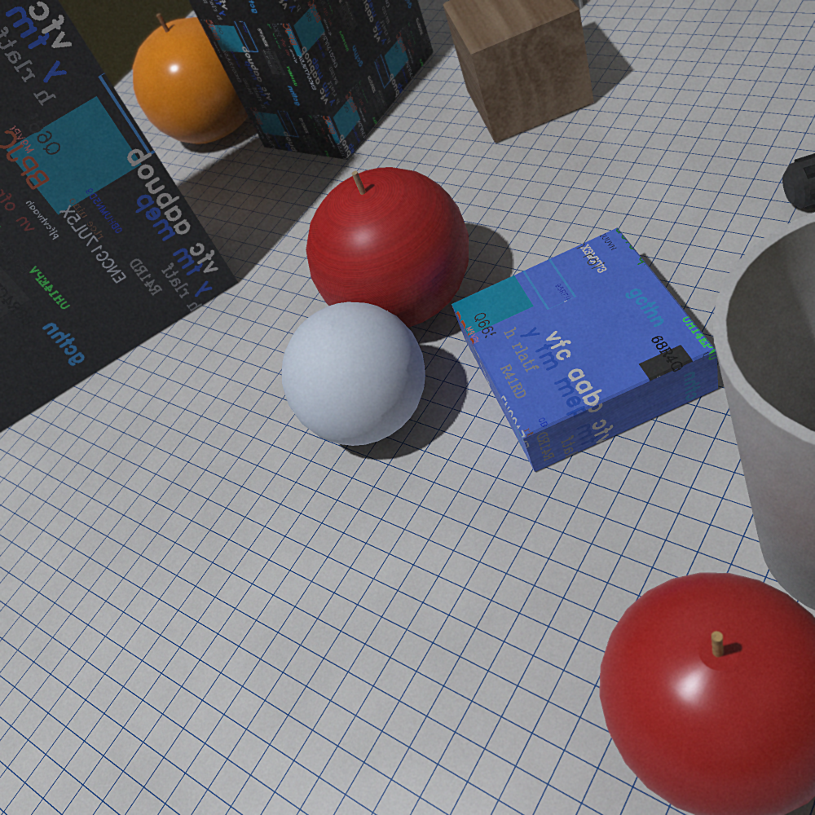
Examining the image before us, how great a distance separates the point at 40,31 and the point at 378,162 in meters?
0.188

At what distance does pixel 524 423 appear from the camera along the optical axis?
31.3 cm

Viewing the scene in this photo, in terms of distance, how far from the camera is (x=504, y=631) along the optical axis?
0.295 meters

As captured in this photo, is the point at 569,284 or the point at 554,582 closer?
the point at 554,582

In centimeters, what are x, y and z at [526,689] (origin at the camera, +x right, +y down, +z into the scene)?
(3.8, 9.1, 28.1)

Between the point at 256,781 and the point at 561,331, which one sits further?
the point at 561,331

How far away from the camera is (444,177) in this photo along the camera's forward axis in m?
0.449

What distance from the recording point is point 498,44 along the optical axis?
1.351 ft

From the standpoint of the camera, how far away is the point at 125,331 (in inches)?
17.05

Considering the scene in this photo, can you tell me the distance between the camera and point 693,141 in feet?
1.344

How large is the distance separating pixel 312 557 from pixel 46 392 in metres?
0.184

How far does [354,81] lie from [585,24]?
0.137 metres

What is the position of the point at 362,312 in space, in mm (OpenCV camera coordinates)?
(-17, -36, 330)

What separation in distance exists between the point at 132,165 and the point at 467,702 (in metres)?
0.265

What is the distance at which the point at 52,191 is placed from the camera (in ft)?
1.224

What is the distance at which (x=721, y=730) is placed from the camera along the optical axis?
206mm

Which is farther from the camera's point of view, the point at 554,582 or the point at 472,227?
the point at 472,227
